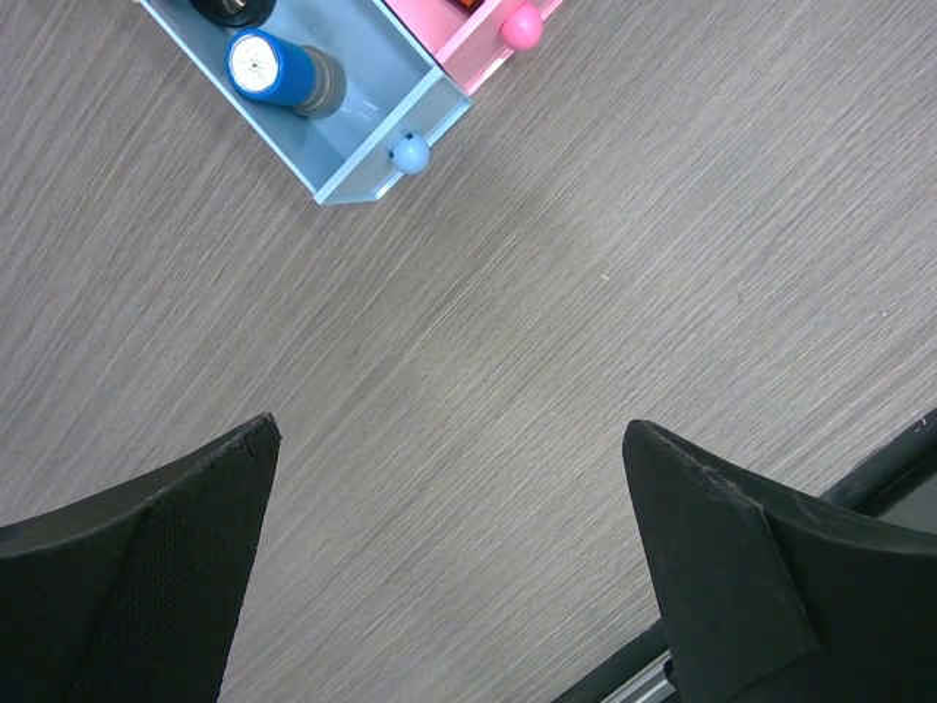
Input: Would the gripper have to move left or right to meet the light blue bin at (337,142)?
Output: left
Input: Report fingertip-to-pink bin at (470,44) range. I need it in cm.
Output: roughly 17 centimetres
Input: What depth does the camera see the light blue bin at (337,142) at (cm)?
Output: roughly 31 centimetres
